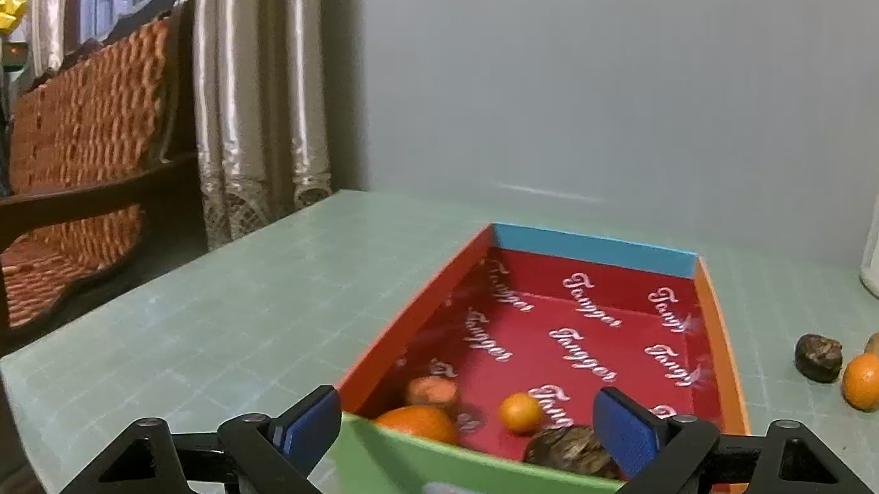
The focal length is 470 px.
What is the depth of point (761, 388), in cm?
25.9
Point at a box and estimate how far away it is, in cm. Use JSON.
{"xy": [548, 315], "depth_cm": 34.1}
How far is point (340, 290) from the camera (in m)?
0.372
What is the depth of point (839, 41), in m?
0.361
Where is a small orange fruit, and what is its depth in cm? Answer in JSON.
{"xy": [867, 374], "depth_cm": 21.6}
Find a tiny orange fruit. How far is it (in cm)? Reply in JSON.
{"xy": [519, 412], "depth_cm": 22.5}
